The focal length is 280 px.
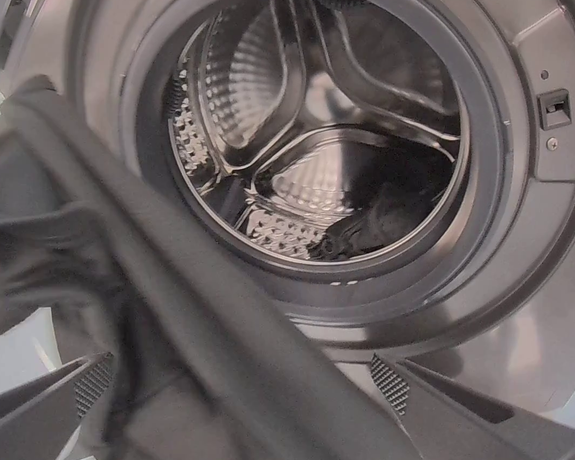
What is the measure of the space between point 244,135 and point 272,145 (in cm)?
6.1

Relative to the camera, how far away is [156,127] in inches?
9.97

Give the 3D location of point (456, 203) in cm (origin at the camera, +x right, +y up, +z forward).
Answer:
(15.3, 2.2, 23.8)

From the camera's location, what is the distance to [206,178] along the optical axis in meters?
0.544

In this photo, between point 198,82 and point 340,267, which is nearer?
point 340,267

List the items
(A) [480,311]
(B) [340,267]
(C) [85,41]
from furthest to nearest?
(B) [340,267]
(A) [480,311]
(C) [85,41]

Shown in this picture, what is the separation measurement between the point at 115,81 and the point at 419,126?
16.93 inches

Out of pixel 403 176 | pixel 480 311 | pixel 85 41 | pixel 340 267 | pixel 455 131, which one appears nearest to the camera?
pixel 85 41

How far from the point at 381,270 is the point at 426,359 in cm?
11.0

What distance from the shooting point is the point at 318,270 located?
34.7 cm

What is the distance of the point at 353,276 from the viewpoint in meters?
0.329

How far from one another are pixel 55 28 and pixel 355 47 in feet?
1.268

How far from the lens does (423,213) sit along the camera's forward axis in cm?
38.1

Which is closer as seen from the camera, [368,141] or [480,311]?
[480,311]

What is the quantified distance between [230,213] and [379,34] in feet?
1.254

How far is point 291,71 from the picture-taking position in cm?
41.1

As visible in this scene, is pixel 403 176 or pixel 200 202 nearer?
pixel 200 202

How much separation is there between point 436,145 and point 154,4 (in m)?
0.446

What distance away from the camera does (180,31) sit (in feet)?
0.525

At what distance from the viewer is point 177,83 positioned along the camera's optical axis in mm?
239

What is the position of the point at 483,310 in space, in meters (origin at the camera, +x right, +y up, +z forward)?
(0.183, -0.074, 0.233)

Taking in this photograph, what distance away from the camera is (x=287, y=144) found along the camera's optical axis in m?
0.502

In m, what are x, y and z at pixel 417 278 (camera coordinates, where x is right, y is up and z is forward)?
(0.115, -0.043, 0.242)
